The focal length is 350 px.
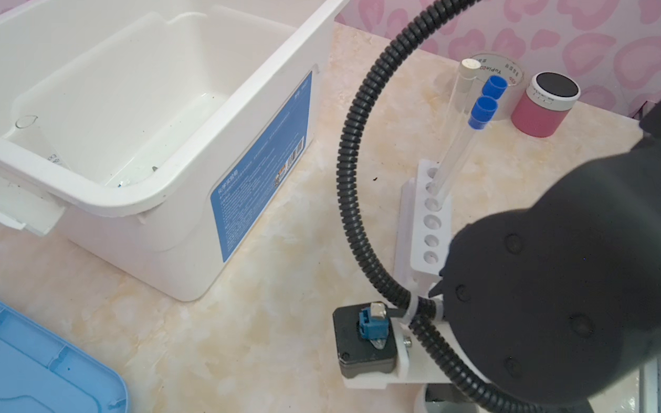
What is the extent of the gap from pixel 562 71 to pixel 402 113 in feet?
1.01

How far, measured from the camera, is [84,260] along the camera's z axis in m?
0.34

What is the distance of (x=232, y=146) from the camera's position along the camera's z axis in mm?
260

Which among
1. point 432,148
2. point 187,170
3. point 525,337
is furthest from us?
point 432,148

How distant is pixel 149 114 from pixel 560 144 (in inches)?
21.94

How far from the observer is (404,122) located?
0.53 meters

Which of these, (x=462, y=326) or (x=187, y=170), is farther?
(x=187, y=170)

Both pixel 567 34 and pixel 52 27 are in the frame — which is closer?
pixel 52 27

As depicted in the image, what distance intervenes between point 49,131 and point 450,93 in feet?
1.75

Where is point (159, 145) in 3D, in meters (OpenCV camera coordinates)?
(-0.224, -0.073, 0.452)

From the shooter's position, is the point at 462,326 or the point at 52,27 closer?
the point at 462,326

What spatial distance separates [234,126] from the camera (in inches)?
9.90

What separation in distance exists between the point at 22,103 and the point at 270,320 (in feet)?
0.95

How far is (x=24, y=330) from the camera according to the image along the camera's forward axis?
29.0cm

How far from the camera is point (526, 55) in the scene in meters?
0.65

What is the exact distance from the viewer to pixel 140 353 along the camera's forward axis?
295 millimetres

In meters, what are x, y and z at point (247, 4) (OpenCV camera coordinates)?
(-0.099, -0.218, 0.426)

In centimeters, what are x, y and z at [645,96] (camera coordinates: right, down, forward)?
(49.2, -15.7, 60.6)

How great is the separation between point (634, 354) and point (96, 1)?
460mm

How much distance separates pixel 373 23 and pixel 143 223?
2.167 feet

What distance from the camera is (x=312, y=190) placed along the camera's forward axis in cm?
43.3

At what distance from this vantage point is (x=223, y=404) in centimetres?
27.7

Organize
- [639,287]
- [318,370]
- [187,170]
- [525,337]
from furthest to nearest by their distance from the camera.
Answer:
[318,370], [187,170], [525,337], [639,287]
